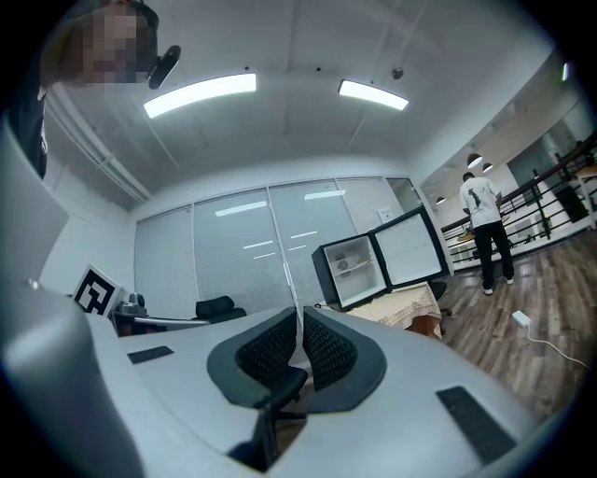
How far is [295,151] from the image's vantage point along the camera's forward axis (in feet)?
7.321

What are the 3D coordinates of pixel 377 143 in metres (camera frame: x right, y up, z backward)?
(1.872, 2.300, -2.726)

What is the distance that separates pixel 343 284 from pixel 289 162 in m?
1.992

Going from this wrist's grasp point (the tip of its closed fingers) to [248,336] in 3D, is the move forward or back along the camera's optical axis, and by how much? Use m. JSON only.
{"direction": "back", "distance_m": 0.047}

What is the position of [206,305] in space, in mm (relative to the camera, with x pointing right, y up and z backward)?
(-805, -577, -1038)

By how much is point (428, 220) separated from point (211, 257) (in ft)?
6.812

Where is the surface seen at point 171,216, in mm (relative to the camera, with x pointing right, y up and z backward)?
(-1839, 339, -1610)

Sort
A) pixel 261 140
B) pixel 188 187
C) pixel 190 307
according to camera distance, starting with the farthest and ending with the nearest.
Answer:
1. pixel 261 140
2. pixel 188 187
3. pixel 190 307

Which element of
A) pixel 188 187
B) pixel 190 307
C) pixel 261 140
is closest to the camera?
pixel 190 307

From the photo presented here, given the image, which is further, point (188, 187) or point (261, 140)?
point (261, 140)

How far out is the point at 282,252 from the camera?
169.1cm

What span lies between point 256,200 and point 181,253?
3.986ft

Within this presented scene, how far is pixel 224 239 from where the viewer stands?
1.632m

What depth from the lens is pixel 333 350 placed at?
0.065 metres

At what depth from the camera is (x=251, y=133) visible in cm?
217.8

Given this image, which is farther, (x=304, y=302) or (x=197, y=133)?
(x=197, y=133)

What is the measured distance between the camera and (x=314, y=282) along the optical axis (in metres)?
1.637

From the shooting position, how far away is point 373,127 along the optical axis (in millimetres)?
2391

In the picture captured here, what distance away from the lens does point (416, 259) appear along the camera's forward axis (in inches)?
29.53

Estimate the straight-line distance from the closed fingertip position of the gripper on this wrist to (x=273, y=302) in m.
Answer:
1.566

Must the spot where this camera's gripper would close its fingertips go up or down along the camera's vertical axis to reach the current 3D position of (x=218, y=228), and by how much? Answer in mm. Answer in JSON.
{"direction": "up", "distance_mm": 199}

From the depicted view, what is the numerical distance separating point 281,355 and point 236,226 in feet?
5.980

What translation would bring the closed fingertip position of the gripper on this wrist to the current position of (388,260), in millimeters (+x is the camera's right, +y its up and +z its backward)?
(640, -91, -787)

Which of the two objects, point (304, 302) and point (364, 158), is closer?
point (304, 302)

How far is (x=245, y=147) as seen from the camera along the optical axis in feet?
6.976

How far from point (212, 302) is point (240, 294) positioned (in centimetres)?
39.2

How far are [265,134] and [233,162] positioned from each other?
897 mm
